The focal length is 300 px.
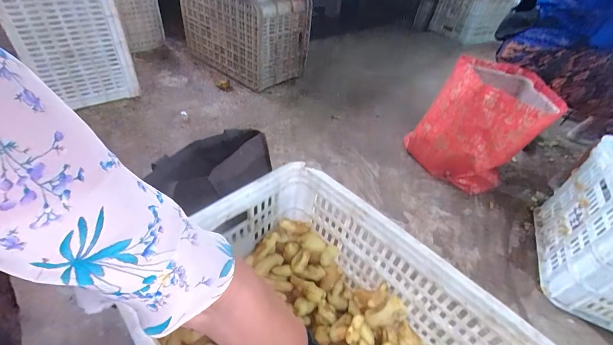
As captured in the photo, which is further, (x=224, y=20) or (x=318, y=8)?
(x=318, y=8)

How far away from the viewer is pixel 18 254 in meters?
0.18

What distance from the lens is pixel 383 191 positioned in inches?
36.12

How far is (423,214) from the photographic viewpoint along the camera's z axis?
2.894 ft

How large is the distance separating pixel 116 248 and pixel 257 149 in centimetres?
35.6

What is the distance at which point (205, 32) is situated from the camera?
1.19m

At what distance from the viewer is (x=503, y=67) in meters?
0.94

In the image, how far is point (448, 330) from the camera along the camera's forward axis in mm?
484

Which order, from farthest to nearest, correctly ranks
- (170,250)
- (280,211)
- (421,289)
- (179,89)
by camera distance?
(179,89) → (280,211) → (421,289) → (170,250)

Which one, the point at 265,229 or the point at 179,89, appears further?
the point at 179,89

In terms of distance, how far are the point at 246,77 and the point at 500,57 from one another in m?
0.89

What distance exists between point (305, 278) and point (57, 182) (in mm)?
505

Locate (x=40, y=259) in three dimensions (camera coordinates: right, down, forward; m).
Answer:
(-0.162, 0.053, 0.186)

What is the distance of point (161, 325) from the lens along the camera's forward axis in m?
0.26

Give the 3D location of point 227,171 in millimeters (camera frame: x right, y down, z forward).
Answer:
(-132, -2, 507)

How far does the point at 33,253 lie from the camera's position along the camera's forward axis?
7.11 inches

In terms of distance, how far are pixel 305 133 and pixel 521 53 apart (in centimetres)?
70.7

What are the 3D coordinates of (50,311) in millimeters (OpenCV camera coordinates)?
(-488, 266, 581)

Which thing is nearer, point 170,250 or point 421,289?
point 170,250

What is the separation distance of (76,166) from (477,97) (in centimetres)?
87.4

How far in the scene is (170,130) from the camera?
1.02m

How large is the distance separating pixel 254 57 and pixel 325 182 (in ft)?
2.43

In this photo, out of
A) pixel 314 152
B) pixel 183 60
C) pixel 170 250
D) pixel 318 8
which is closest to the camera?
pixel 170 250
